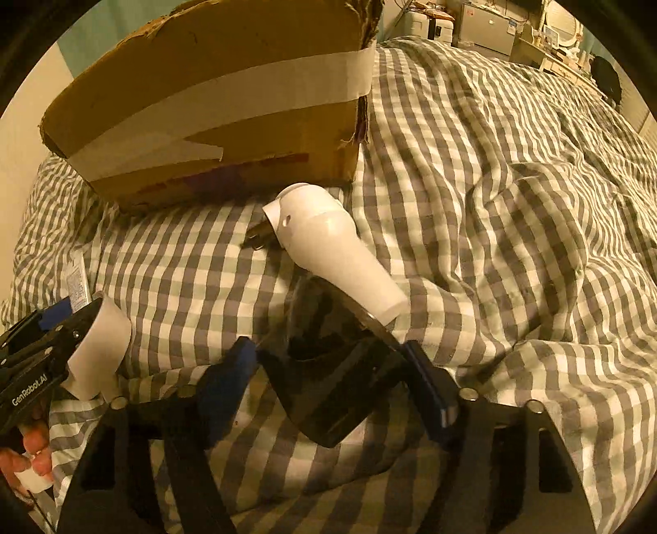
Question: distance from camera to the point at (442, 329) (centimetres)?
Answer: 12.0

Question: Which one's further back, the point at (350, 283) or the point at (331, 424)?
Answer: point at (350, 283)

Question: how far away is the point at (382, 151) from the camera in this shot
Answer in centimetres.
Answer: 18.4

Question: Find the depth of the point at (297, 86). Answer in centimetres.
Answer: 9.6

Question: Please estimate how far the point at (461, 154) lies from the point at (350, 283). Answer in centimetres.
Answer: 15.0

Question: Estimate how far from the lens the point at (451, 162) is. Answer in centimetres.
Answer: 16.9

